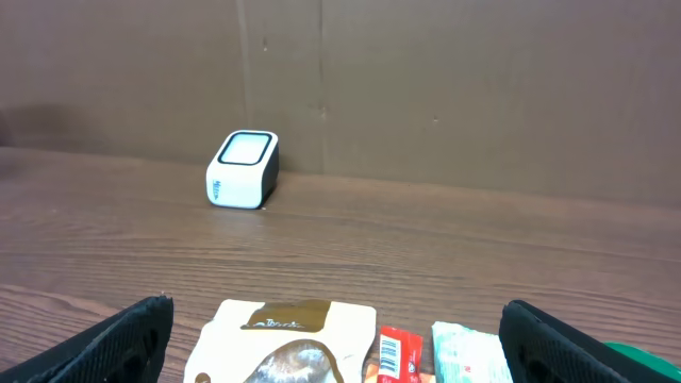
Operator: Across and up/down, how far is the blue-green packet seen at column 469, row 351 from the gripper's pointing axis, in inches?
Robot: right 4.1 inches and down 6.2 inches
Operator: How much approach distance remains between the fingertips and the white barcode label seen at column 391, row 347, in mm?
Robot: approximately 114 millimeters
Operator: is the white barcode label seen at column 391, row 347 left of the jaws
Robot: no
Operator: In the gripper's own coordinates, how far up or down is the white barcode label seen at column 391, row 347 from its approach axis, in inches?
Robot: down 5.6 inches
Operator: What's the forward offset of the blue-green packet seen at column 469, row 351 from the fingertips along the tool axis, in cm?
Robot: approximately 12.2 centimeters
